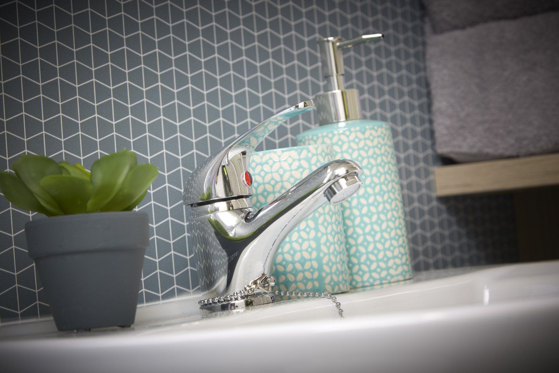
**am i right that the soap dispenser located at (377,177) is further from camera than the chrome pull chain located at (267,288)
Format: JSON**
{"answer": true}

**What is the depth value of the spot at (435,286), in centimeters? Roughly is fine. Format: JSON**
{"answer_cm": 50}

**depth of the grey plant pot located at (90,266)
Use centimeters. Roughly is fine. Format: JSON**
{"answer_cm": 39}

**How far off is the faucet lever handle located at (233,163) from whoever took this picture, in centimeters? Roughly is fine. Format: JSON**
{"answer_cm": 48}

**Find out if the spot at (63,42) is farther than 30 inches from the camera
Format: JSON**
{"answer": false}

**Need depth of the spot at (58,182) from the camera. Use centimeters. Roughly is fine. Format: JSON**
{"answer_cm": 39}

